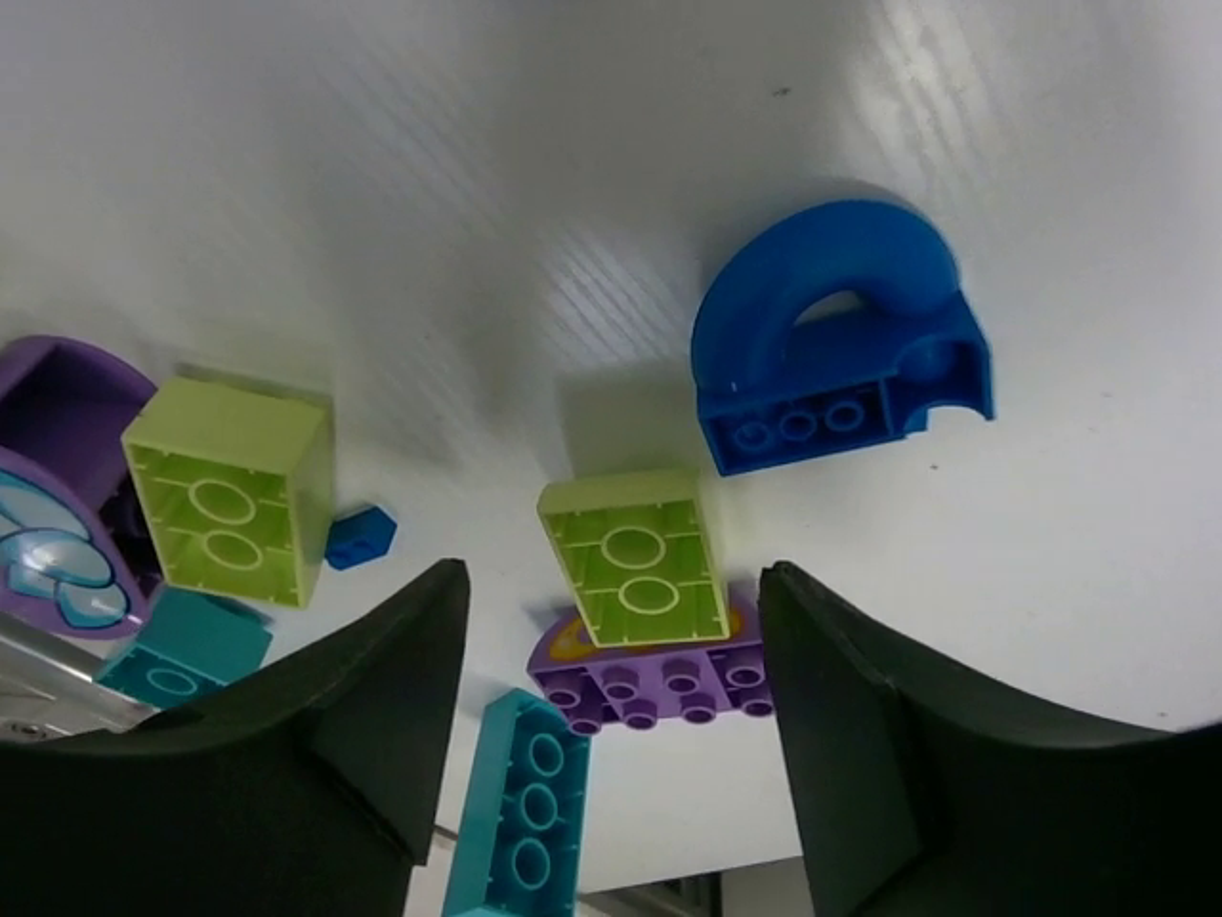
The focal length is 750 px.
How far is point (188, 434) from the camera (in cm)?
14.1
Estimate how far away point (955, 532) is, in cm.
17.4
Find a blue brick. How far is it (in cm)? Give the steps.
Location: (524, 812)
Edges: (467, 800), (581, 823)
Apparent size = √((581 − 467)² + (823 − 800)²) = 116 px
Physical size ≈ 3.5 cm
Depth = focal length × physical size ÷ apparent size = 750 × 3.5 ÷ 116 = 22.6 cm
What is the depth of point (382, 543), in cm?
17.9
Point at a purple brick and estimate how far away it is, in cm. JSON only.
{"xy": [596, 686], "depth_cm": 20.1}
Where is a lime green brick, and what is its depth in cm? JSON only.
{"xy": [231, 463], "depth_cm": 14.0}
